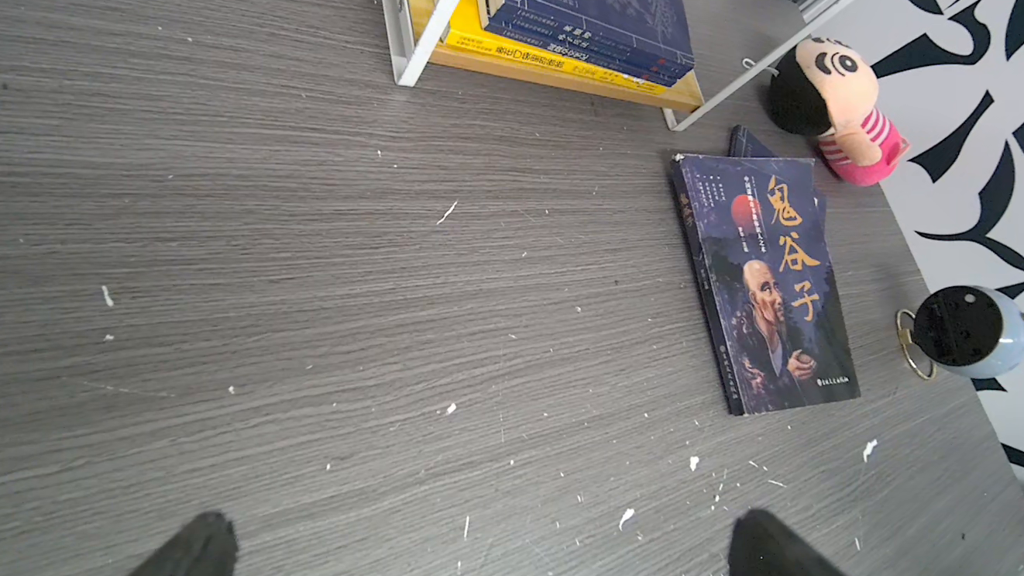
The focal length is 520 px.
**Is the pink-striped plush doll most distant from the right or left edge of the photo?**
left

**If you stood in front of the camera looking at it, would the pink-striped plush doll be on your left?**
yes

